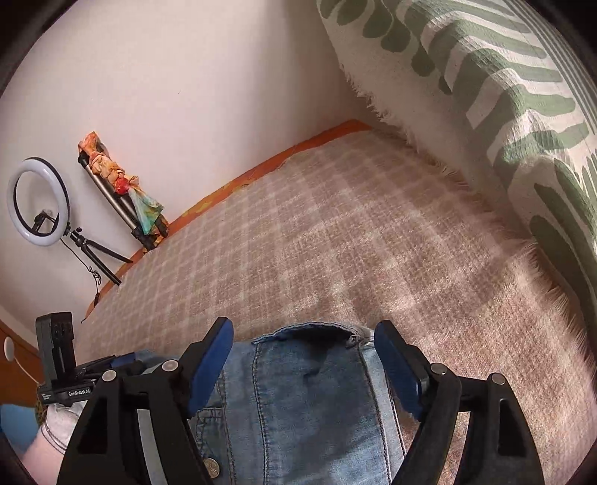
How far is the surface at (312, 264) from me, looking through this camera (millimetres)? The depth is 229 mm.
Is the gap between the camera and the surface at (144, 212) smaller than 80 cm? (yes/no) yes
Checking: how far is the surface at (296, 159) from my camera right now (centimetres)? It's about 37.6 cm away.
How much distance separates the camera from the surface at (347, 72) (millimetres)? Looks like 285 mm.
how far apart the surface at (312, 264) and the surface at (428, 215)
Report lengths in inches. Straight line: 5.0 in.
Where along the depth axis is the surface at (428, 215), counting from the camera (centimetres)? It's roughly 20.1 cm from the lens.
